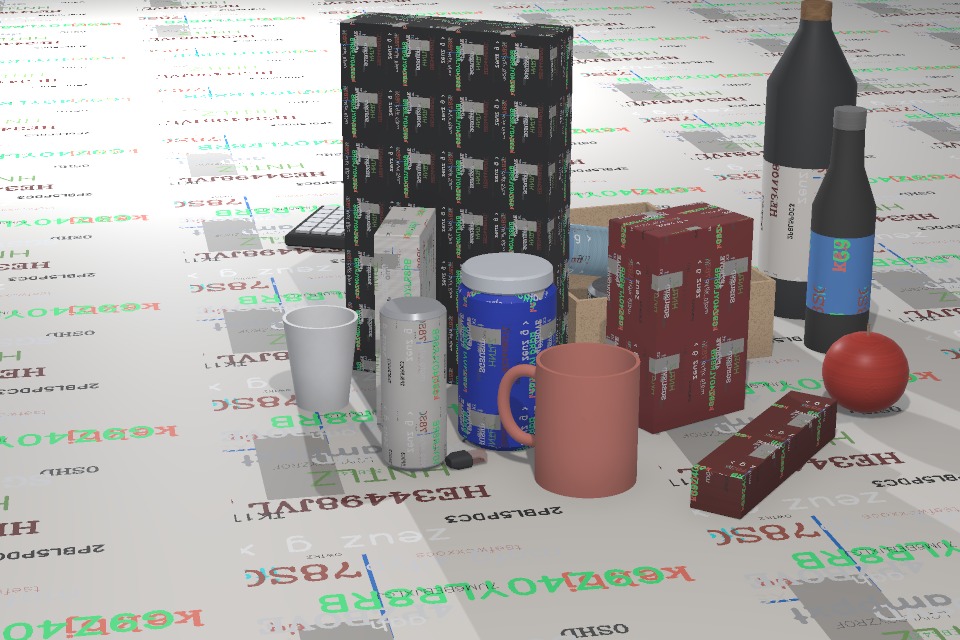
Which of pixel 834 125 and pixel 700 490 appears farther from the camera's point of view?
pixel 834 125

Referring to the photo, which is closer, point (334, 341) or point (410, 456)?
point (410, 456)

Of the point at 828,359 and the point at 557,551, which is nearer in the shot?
the point at 557,551

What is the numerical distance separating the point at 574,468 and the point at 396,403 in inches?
6.02

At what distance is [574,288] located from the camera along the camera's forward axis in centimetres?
197.4

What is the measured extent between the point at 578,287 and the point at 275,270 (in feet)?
1.090

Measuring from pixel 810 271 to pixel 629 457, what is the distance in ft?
1.300

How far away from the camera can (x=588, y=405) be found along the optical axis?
4.744 feet

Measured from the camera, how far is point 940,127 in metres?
2.714

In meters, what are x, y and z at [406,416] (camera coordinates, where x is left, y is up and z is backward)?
(0.059, -0.077, -1.501)

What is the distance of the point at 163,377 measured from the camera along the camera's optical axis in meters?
1.726

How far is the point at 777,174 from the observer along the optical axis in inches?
73.04

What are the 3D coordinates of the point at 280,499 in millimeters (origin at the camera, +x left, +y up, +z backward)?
(155, -140, -1467)

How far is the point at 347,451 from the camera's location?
1.560 meters

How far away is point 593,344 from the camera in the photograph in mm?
1513

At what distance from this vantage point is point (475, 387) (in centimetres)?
154.7

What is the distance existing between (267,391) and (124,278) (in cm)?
38.9
